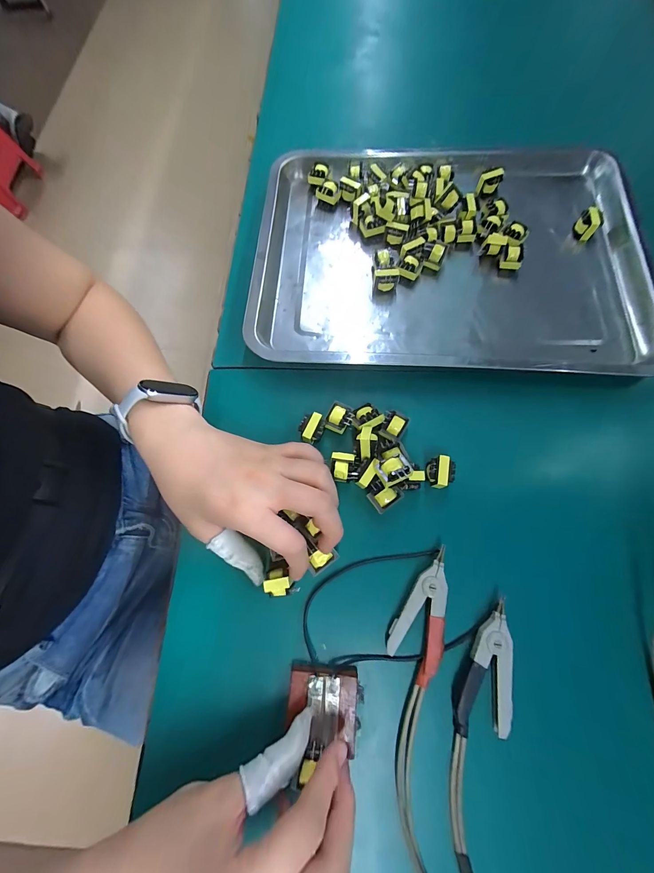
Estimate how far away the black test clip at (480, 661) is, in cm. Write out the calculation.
Opposite edges: (499, 598), (499, 739)
Real span ~ 10.1 cm
Span in the image = 739 - 598 = 141 px
Focal length ~ 320 px
Depth = focal length * real span / span in the image = 320 * 10.1 / 141 = 22.9 cm
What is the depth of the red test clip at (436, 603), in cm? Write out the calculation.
Opposite edges: (442, 546), (424, 688)
Real span ~ 10.9 cm
Span in the image = sqrt((442 - 424)**2 + (688 - 546)**2) = 143 px
Depth = focal length * real span / span in the image = 320 * 10.9 / 143 = 24.4 cm
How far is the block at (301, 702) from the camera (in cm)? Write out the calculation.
Opposite edges: (351, 666), (351, 759)
Real span ~ 6.7 cm
Span in the image = 759 - 666 = 93 px
Depth = focal length * real span / span in the image = 320 * 6.7 / 93 = 23.1 cm
